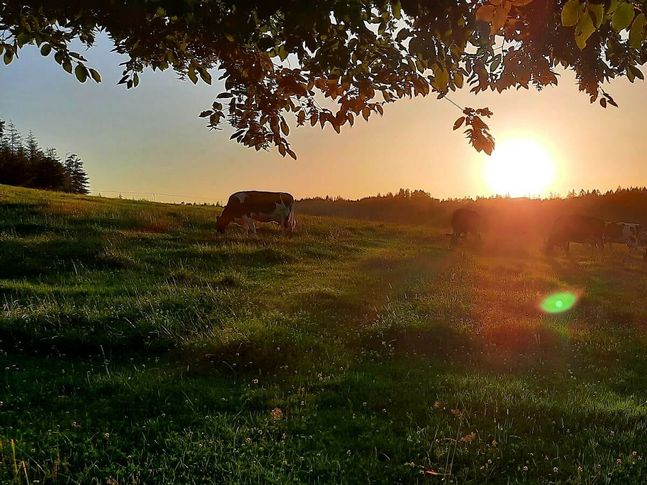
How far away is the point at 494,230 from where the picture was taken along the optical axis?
3203cm

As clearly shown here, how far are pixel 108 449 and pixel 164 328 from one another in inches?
146

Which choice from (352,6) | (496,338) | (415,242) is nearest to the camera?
(352,6)

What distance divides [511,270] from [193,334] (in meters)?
12.0

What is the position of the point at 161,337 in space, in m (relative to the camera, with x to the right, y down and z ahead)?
(-2.78, 1.62, 7.77)

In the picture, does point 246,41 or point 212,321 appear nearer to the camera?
point 246,41

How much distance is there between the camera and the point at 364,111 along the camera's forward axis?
5.62m

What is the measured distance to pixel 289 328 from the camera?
812cm

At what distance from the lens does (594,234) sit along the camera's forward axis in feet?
74.9

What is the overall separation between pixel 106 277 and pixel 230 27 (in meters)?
9.76

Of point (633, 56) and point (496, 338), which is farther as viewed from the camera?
point (496, 338)

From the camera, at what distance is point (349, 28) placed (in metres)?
4.45

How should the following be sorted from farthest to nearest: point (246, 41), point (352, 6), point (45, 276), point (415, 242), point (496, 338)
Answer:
point (415, 242)
point (45, 276)
point (496, 338)
point (246, 41)
point (352, 6)

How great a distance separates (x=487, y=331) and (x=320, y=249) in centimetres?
1089

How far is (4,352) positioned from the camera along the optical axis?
23.1 feet

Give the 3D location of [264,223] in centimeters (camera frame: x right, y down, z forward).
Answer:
(-341, -110, 2612)

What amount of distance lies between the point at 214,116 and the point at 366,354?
4.40m

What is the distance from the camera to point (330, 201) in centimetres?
4294

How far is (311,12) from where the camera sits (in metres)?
3.74

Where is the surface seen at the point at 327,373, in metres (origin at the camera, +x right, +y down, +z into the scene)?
(0.06, 1.90, 6.55)

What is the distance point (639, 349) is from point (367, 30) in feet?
26.0

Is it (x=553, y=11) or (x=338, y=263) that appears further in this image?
(x=338, y=263)

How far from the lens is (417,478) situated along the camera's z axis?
160 inches
